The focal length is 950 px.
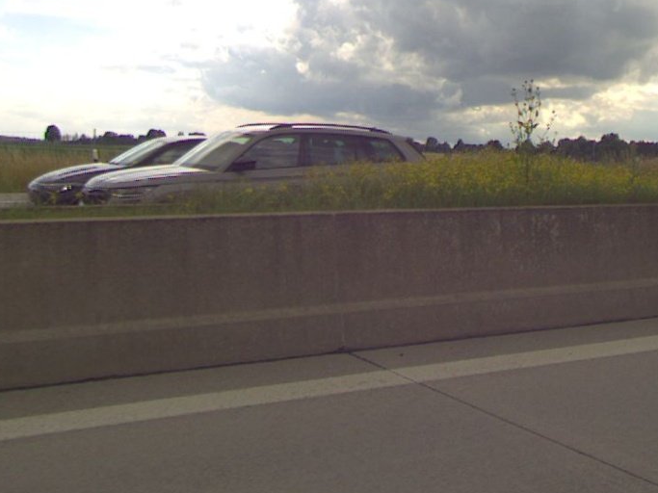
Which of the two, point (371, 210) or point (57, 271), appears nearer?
point (57, 271)

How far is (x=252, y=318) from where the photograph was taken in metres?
6.30

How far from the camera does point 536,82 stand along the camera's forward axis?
7.92 meters

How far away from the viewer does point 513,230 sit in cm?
741

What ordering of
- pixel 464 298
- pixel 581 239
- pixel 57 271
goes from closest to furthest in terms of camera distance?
1. pixel 57 271
2. pixel 464 298
3. pixel 581 239

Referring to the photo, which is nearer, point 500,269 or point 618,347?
point 618,347

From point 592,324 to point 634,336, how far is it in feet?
1.35

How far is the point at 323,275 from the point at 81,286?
64.5 inches

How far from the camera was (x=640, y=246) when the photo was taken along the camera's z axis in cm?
807

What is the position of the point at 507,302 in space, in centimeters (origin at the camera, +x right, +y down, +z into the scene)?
(136, 40, 730)

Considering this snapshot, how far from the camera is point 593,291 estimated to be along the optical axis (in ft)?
25.5

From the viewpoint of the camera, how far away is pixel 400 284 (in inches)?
272

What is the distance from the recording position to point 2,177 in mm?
23187

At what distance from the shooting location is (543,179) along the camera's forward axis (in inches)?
321

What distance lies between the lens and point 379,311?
22.1ft

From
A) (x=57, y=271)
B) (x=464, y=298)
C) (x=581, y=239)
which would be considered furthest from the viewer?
(x=581, y=239)

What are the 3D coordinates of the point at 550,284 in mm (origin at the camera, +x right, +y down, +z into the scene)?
(1759, 282, 7557)

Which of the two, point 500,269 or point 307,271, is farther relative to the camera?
point 500,269

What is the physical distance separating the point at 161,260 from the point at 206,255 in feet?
1.06

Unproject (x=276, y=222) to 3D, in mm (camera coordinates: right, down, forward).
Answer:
(-348, -158, 6453)

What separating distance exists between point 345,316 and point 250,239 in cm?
85

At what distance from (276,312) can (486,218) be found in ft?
6.20

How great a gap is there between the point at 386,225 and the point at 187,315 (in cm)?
158
